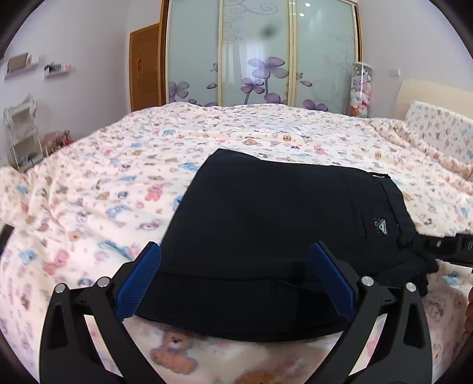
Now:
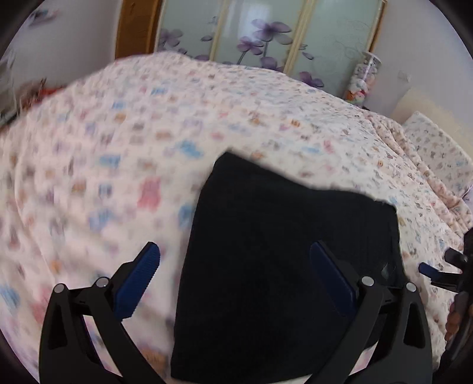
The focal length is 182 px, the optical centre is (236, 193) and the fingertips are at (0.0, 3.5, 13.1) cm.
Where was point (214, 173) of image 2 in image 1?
[204, 165]
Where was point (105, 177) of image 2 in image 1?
[123, 187]
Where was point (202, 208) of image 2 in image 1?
[191, 193]
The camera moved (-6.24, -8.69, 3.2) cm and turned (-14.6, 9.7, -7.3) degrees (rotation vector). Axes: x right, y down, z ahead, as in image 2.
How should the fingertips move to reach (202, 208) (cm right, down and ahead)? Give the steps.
Match in image 1: (191, 193)
Lens distortion: small
Without the rotation = (191, 193) rotated by (14.6, -9.7, 7.3) degrees = (157, 136)
Shift in y = 136 − 208 = -72 px
Pixels from centre = 136 − 193 = -57 px
Depth = (focal length × move down − pixels from centre × move ahead) ÷ shift = (182 × (-8.69) − (-57) × 3.2) ÷ (-72) = (-1581.58 − (-182.4)) ÷ (-72) = -1399.18 ÷ (-72) = 19.4 cm
Right of the camera = (x − centre x) × depth ÷ focal length = (202 − 236) × 19.4 ÷ 182 = -3.6 cm
Down from the camera = (y − centre y) × depth ÷ focal length = (208 − 193) × 19.4 ÷ 182 = 1.6 cm
Offset = (right, down, depth) − fingertips = (-3.6, 1.6, 19.4) − (0.0, 3.5, 13.1) = (-3.6, -1.9, 6.3) cm
Between the fingers? no
